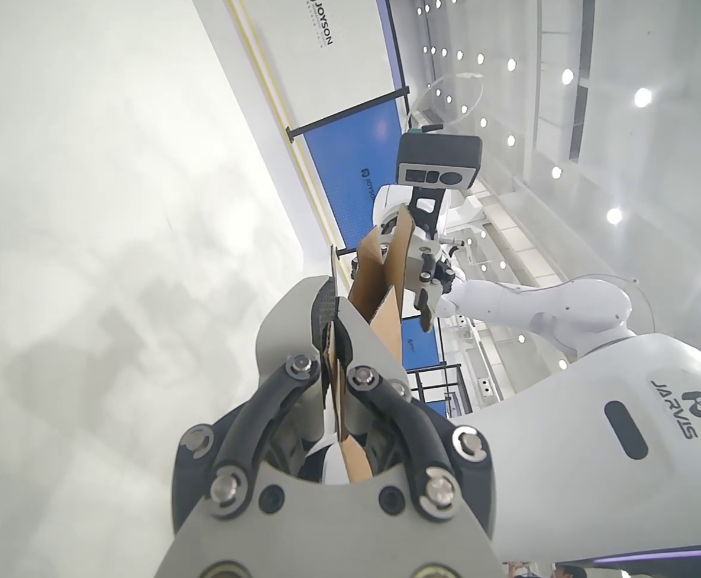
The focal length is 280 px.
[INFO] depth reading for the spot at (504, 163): 5.94 meters
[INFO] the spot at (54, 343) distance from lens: 0.16 meters
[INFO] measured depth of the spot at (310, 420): 0.09 meters
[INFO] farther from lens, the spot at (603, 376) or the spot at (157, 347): The spot at (603, 376)
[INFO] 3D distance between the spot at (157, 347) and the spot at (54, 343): 0.08 meters
